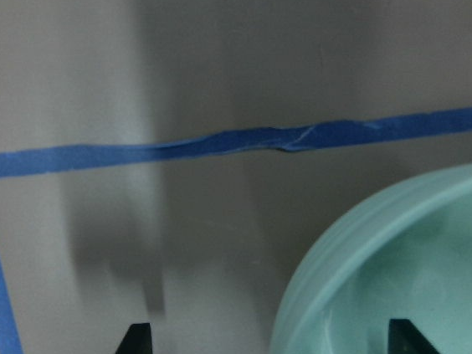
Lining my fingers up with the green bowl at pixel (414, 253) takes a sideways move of 0.06 m right.
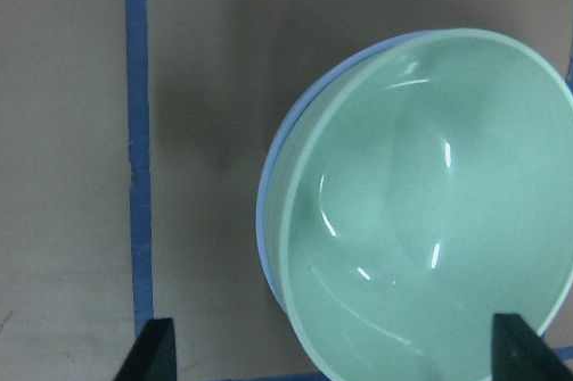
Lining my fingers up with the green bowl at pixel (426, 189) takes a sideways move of 0.06 m right.
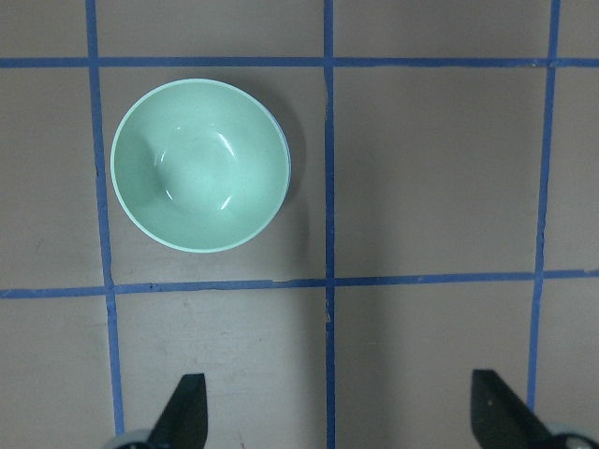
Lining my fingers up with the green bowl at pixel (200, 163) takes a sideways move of 0.12 m left.
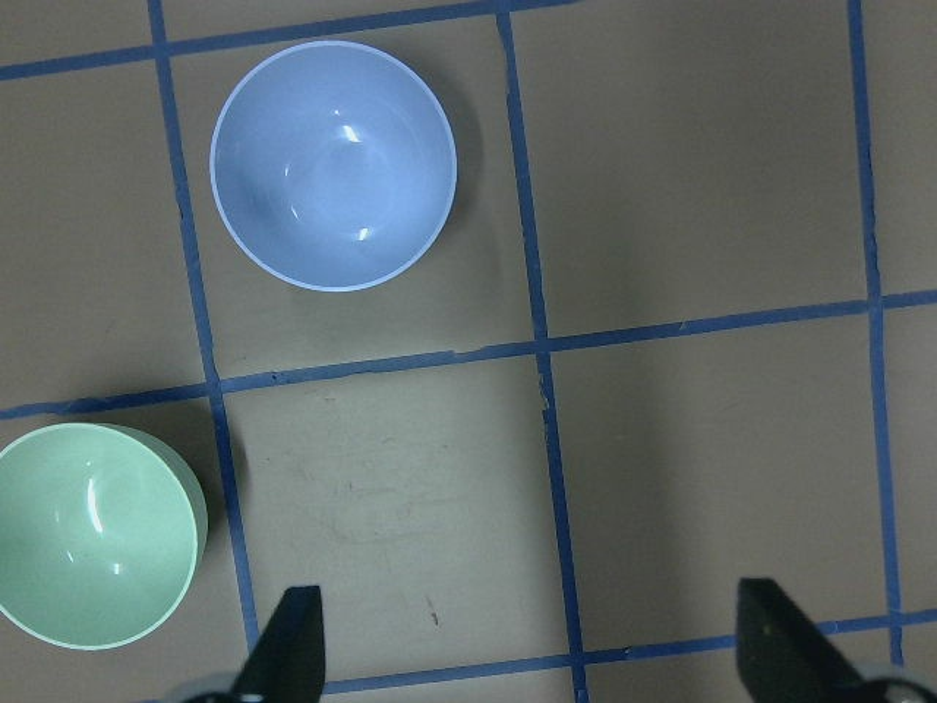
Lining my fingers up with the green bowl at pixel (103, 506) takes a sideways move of 0.29 m left.
